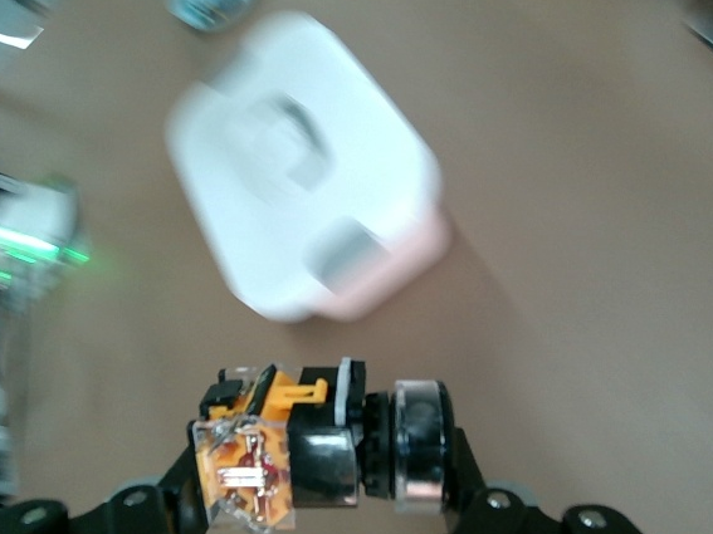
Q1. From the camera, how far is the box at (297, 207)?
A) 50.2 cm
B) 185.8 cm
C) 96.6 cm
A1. A

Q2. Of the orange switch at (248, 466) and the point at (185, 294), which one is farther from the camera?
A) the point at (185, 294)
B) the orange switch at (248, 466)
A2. A

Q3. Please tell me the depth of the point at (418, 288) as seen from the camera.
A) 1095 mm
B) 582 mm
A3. B

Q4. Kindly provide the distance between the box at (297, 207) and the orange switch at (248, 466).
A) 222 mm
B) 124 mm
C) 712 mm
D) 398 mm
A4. D

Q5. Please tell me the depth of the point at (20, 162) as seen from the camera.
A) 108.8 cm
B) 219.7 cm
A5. A

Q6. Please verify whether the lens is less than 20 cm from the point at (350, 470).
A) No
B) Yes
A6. B

